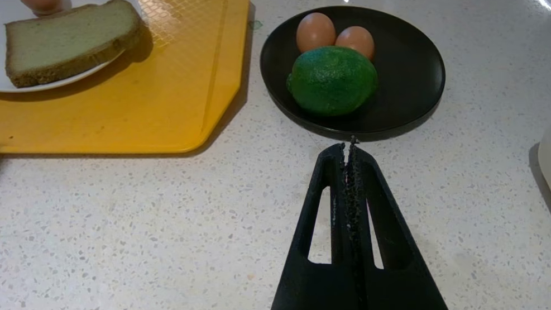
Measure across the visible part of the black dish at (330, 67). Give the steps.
True span ≈ 20.1 cm
Edges: (261, 49), (441, 97)
Span in the image = √((441 − 261)² + (97 − 49)²) = 186 px
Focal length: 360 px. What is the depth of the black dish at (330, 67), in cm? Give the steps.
Distance = focal length × true span ÷ span in the image = 360 × 20.1 ÷ 186 = 38.9 cm
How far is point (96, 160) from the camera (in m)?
0.332
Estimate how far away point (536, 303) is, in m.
0.284
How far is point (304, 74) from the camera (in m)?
0.324
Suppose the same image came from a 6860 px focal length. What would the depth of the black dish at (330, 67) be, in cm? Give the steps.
Distance = focal length × true span ÷ span in the image = 6860 × 20.1 ÷ 186 = 741.3 cm
